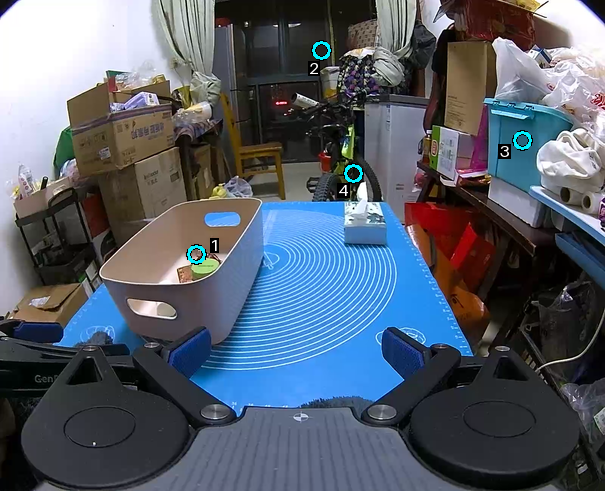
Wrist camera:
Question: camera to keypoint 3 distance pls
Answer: 0.58 metres

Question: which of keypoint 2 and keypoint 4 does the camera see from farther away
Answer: keypoint 2

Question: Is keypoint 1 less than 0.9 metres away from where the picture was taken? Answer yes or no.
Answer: yes

